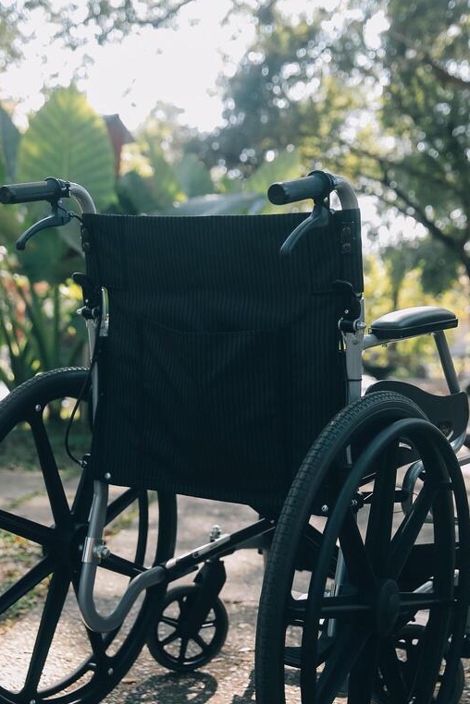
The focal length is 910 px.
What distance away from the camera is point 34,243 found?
6.21m

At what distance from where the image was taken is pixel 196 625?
242 centimetres

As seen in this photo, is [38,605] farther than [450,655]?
Yes

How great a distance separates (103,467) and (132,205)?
15.7 ft

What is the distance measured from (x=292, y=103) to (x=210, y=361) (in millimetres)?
15677

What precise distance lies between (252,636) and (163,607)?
50cm

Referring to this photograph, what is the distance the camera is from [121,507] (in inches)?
93.6

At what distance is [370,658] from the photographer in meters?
1.79

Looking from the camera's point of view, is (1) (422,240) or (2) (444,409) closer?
(2) (444,409)

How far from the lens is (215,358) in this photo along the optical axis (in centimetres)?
198

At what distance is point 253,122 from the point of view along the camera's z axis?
1727cm

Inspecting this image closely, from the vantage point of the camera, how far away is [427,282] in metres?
23.0

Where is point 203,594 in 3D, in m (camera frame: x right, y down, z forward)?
(-0.08, 0.65, 2.40)

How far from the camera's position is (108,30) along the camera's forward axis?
33.5 feet

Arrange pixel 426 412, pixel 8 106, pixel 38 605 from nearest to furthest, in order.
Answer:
pixel 426 412 < pixel 38 605 < pixel 8 106

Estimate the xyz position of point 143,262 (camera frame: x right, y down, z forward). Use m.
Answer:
(-0.21, -0.20, 2.06)

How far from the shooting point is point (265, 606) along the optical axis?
152 centimetres

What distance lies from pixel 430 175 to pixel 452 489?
17.7m

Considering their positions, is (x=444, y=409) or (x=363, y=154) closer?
(x=444, y=409)

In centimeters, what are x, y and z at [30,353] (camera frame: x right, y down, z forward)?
(-170, 1, 753)

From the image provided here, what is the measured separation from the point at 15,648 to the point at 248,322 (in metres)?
1.29

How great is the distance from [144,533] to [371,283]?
134ft

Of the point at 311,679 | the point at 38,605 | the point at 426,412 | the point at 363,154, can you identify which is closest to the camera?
the point at 311,679
